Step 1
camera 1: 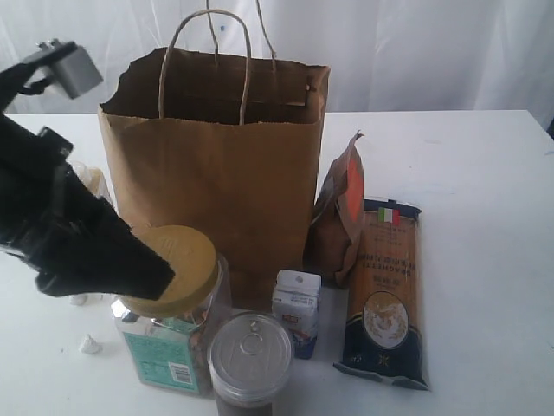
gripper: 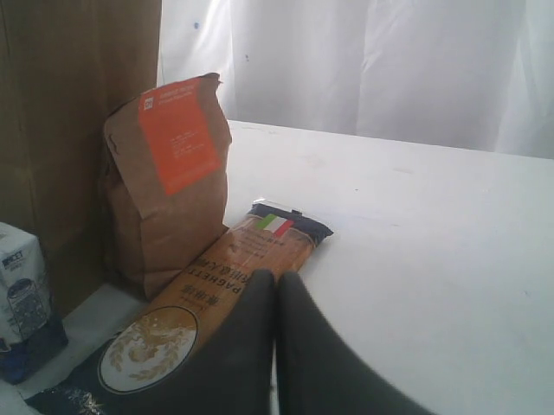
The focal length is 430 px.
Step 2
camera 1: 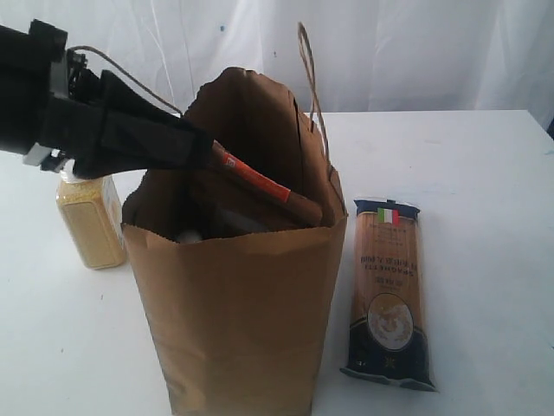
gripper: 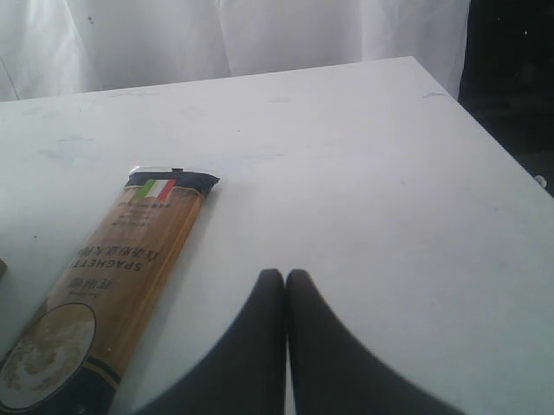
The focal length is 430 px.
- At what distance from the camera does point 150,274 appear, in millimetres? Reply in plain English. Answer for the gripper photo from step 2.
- Looking through the camera, point 150,274 is about 325 mm away.
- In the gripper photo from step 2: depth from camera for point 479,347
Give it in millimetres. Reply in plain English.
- The photo places point 479,347 at a depth of 285 mm.
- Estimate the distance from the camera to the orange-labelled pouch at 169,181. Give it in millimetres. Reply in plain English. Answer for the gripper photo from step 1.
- The distance between the lens and the orange-labelled pouch at 169,181 is 334 mm.
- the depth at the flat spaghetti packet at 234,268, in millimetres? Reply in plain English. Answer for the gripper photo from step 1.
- Judging by eye, the flat spaghetti packet at 234,268 is 364 mm from the camera.
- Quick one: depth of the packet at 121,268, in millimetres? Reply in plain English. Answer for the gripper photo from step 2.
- From the lens, the packet at 121,268 is about 322 mm away.
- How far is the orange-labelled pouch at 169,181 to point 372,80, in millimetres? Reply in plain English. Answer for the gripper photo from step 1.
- The orange-labelled pouch at 169,181 and point 372,80 are 541 mm apart.
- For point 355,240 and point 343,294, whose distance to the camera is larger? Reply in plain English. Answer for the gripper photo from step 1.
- Comparing point 343,294 and point 355,240, the more distant object is point 355,240.
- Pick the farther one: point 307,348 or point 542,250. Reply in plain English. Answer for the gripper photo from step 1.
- For point 307,348 versus point 542,250, the deeper object is point 542,250.
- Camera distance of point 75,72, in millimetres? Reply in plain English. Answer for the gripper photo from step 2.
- The depth of point 75,72 is 772 mm.
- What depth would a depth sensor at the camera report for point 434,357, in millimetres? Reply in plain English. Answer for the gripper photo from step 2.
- Point 434,357 is at a depth of 282 mm.
